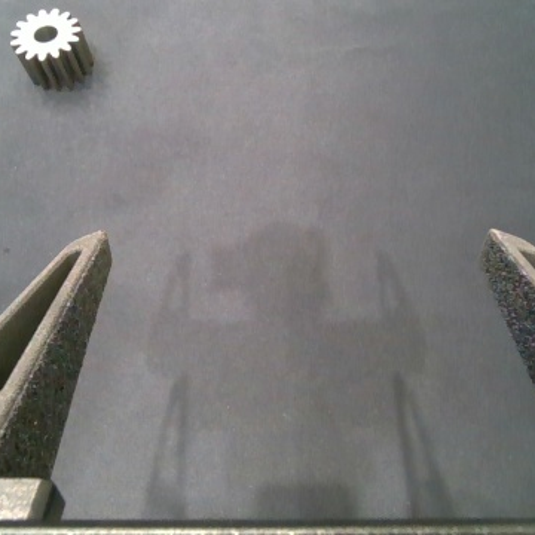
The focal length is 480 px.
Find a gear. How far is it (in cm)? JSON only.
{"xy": [48, 43], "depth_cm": 28.3}
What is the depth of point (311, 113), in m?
0.293
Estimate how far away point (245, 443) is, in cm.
22.1
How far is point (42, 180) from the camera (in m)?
0.277
